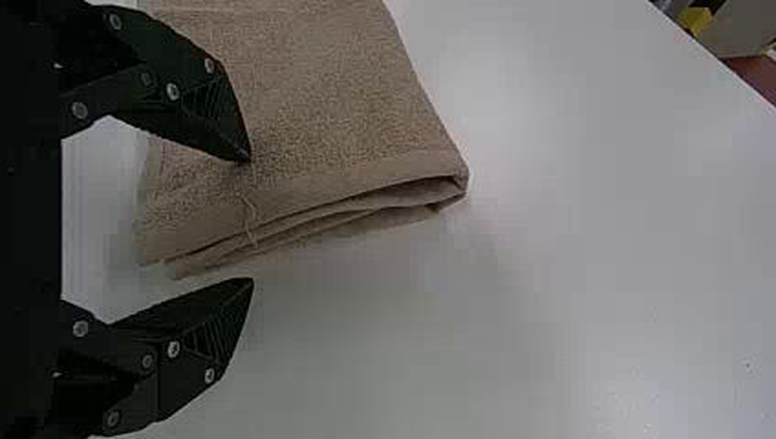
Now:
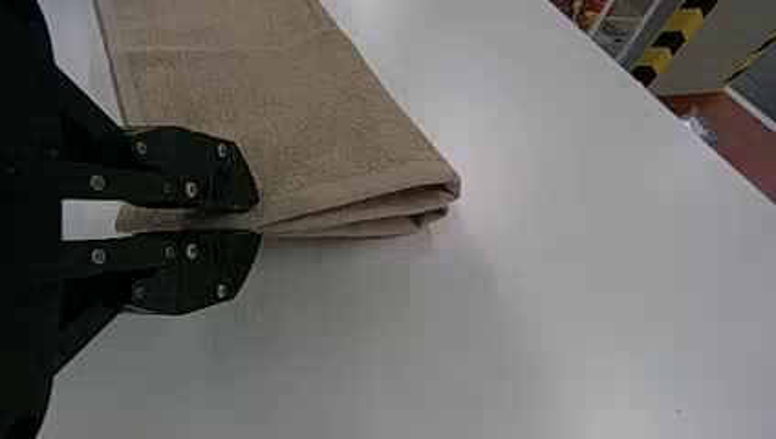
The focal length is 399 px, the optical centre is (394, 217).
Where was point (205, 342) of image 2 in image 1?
[281, 293]
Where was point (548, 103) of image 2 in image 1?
[598, 61]
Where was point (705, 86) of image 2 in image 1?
[743, 51]
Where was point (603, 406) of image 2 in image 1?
[669, 360]
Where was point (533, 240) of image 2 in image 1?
[591, 198]
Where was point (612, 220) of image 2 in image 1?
[670, 179]
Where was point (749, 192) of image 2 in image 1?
out of view
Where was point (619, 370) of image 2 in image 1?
[684, 325]
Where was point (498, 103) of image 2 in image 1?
[547, 61]
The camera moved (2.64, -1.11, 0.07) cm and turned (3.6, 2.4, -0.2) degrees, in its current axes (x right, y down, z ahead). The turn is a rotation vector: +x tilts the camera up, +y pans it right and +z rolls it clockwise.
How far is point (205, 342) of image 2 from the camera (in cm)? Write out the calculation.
In image 1: (281, 293)
Lens distortion: small
Corrected for the turn = (281, 293) rotated by (-3.6, -2.4, 0.2) degrees = (261, 320)
Disparity in x = 261 - 205 = 56 px
Pixels from centre = 261 - 394 = -133 px
Depth = (focal length · move right - pixels from centre · move ahead) / disparity = (399 · 2.64 - (-133) · 0.07) / 56 = (1053.36 - (-9.31)) / 56 = 1062.67 / 56 = 19.0 cm
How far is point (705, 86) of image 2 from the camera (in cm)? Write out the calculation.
In image 1: (743, 51)
Lens distortion: small
Corrected for the turn = (743, 51) rotated by (-3.6, -2.4, 0.2) degrees = (708, 86)
Disparity in x = 708 - 705 = 3 px, too small to triangulate
Estimated depth ≈ 231.8 cm
